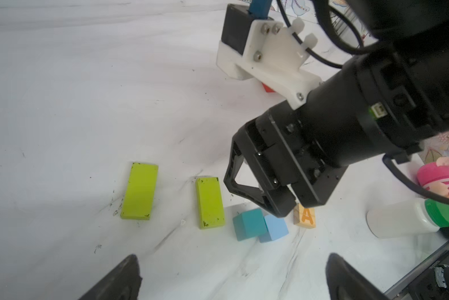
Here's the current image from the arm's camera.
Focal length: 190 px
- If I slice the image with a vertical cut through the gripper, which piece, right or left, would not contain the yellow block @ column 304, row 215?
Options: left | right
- left
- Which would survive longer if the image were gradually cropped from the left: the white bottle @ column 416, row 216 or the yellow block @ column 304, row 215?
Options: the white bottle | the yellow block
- the white bottle
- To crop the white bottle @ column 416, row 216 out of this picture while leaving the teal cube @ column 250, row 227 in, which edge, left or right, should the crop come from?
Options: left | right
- right
